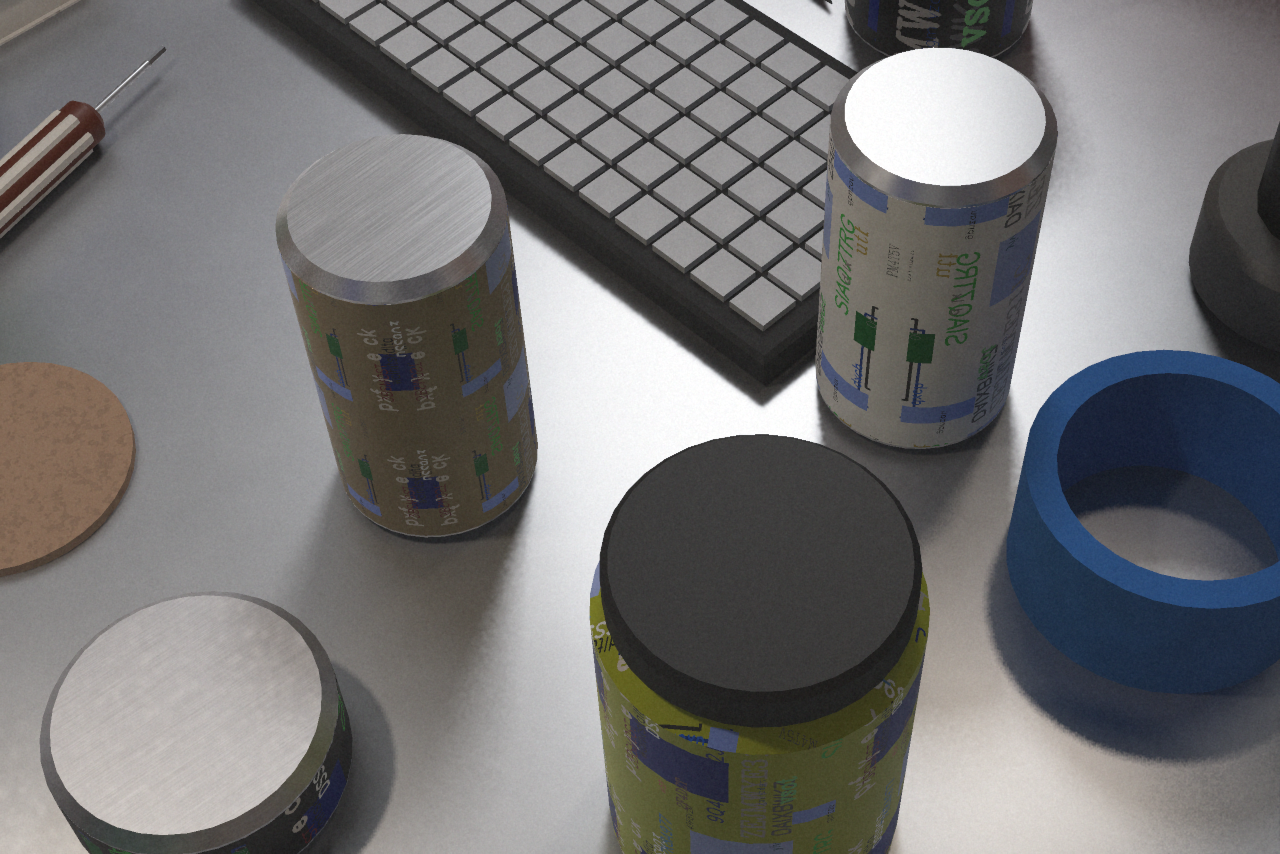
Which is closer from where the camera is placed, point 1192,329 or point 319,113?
point 1192,329

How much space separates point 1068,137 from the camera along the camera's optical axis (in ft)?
2.348

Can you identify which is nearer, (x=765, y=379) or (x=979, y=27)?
(x=765, y=379)

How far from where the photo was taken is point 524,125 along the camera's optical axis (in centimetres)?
70.8

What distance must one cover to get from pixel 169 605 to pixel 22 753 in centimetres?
6.7

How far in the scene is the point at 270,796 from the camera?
52.1cm

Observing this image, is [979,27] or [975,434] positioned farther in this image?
[979,27]

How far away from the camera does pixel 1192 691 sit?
0.569 m

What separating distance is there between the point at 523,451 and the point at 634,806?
0.146m

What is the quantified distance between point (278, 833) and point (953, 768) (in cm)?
19.6

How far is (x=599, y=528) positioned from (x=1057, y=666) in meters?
0.150

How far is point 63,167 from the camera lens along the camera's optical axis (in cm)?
70.9

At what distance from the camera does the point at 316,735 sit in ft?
1.745

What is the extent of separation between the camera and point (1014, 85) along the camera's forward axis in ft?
1.827

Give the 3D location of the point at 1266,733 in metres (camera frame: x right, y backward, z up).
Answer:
(0.185, -0.560, -0.091)

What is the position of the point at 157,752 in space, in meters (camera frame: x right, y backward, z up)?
(-0.135, -0.530, -0.091)

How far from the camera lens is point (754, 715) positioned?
43.3cm

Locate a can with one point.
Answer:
(413, 330)
